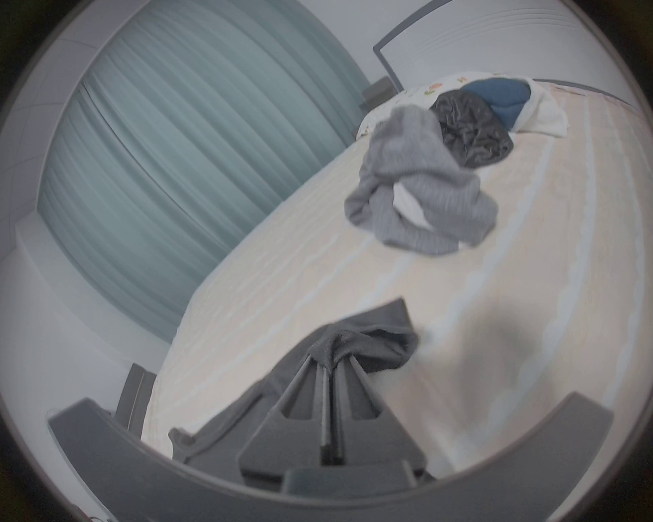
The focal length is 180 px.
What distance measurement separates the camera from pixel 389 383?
11.7cm

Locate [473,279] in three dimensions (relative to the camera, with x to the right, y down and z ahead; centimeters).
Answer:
(12.8, 1.6, 12.5)

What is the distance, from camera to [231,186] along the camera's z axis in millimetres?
1102

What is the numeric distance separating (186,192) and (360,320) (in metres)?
1.46

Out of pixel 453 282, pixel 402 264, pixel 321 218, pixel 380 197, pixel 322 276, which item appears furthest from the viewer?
pixel 321 218

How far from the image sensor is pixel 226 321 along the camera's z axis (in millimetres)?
379

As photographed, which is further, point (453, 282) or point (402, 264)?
point (402, 264)

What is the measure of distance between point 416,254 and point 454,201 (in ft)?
0.23

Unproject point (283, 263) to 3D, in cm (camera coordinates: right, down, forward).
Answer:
(-9.2, 0.4, 38.1)

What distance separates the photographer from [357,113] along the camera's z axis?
1124 millimetres

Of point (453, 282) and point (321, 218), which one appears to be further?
point (321, 218)

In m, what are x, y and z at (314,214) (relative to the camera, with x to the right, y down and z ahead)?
(-0.032, -0.128, 0.469)

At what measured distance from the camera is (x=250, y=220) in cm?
125.0

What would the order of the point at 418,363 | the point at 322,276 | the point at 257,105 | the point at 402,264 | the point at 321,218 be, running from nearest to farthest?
the point at 418,363, the point at 402,264, the point at 322,276, the point at 321,218, the point at 257,105

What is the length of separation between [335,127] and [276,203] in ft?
2.40

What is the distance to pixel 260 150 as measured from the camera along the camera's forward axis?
1.04 metres

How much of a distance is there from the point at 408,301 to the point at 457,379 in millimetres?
79

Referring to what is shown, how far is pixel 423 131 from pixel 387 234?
132 mm

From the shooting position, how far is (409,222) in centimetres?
18.3

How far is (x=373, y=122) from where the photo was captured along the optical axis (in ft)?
2.40

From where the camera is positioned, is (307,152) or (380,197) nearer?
(380,197)

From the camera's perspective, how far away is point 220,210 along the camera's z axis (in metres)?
1.16

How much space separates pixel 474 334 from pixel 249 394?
0.791ft
